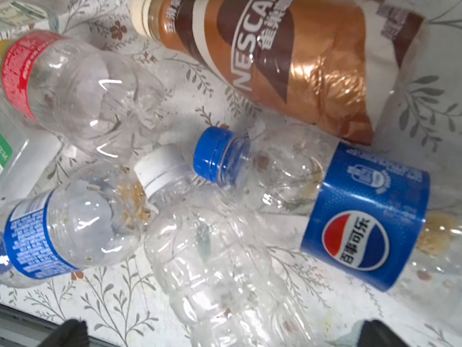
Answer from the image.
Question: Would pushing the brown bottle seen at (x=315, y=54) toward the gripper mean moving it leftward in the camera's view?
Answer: yes

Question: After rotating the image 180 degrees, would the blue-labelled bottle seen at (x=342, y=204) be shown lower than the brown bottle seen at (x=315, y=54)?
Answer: no

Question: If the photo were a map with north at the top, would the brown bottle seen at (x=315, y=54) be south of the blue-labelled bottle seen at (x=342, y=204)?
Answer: no

